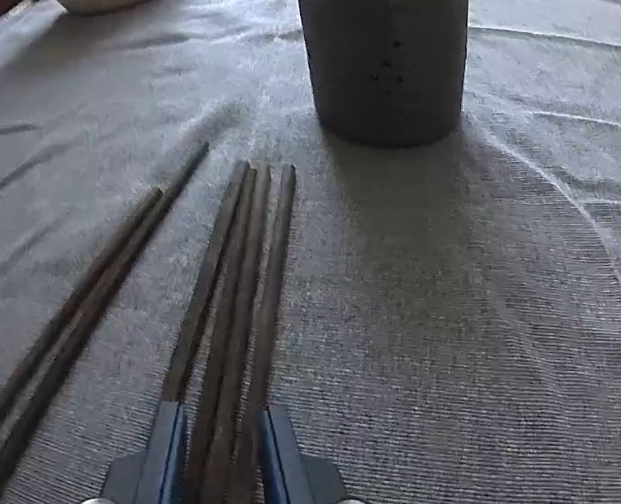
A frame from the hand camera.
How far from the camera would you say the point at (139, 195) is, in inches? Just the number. 8.5
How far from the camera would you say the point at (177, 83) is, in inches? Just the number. 11.4
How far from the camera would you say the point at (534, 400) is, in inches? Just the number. 5.4
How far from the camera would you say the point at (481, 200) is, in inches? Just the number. 7.7
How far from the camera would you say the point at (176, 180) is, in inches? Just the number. 8.7
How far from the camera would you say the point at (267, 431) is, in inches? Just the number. 4.2
